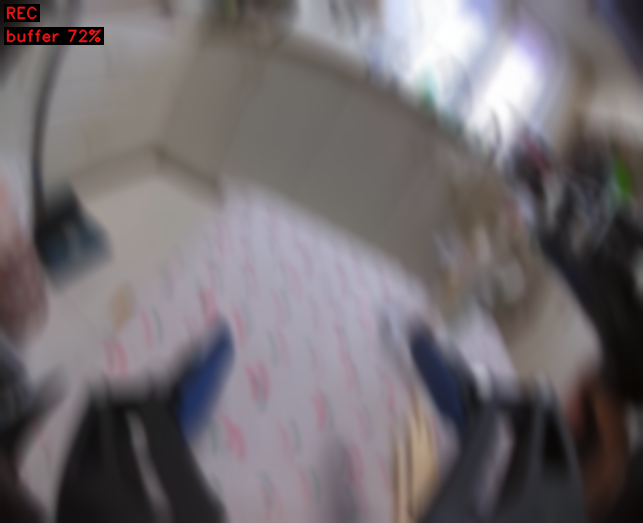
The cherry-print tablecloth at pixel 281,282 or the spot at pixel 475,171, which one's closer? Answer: The cherry-print tablecloth at pixel 281,282.
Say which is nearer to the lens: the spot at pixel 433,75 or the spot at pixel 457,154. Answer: The spot at pixel 457,154.
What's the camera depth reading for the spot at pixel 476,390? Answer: 6.2 centimetres.
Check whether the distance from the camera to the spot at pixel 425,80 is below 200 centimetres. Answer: Yep.
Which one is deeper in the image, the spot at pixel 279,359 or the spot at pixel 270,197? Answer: The spot at pixel 270,197.
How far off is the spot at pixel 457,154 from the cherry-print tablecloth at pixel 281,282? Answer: 88.7 centimetres.
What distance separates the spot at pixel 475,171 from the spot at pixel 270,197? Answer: 81.8 centimetres.
